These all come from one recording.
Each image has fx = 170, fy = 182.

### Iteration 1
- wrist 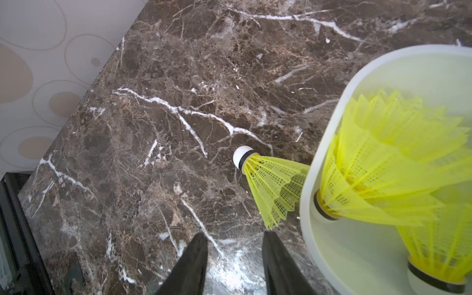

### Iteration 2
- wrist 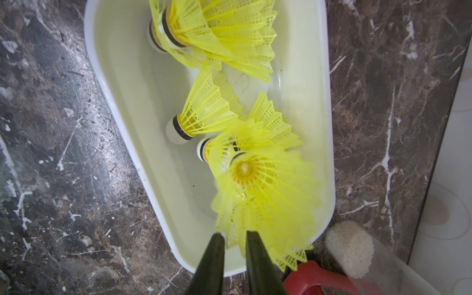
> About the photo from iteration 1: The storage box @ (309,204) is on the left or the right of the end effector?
right
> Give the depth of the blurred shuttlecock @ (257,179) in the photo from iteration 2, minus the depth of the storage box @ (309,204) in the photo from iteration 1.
3.6 cm
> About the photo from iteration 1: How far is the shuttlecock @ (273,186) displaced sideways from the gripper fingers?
3.0 cm right
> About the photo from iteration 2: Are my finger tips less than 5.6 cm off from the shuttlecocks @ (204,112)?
no
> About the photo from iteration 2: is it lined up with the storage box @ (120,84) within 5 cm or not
no
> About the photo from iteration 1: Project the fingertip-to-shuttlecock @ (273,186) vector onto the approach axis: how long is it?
about 4.4 cm
